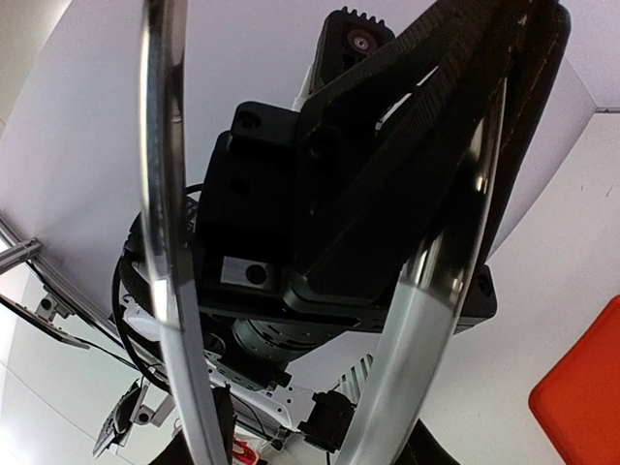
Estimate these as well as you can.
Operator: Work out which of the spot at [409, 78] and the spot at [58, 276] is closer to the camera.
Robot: The spot at [409, 78]
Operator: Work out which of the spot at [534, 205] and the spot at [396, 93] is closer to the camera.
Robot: The spot at [396, 93]
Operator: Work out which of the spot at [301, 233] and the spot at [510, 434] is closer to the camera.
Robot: The spot at [301, 233]
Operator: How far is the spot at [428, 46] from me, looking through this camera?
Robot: 2.4 in
